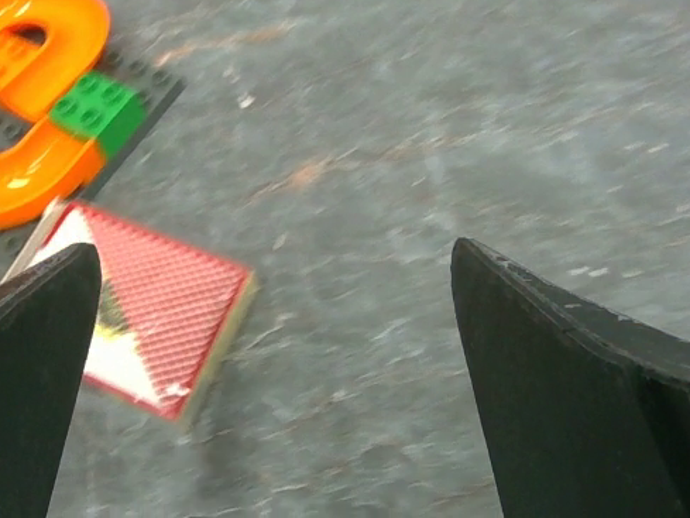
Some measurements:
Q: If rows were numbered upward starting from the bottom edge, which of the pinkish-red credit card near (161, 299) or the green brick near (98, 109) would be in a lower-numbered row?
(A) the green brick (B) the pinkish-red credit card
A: (B) the pinkish-red credit card
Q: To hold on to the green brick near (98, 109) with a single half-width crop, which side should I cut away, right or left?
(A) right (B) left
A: (A) right
